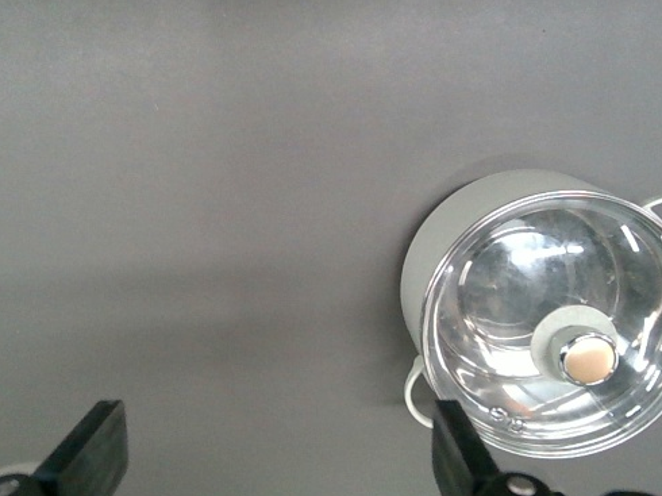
A string stretched from point (270, 200) to point (374, 31) would measure 0.204 m.
Judging by eye, point (270, 200) is 0.566 m from the camera.
From where the picture was taken, point (558, 91) is about 0.541 m away.
The range from the camera to point (447, 150) is 0.556 m.
The distance from the camera to point (374, 31) is 0.524 m.
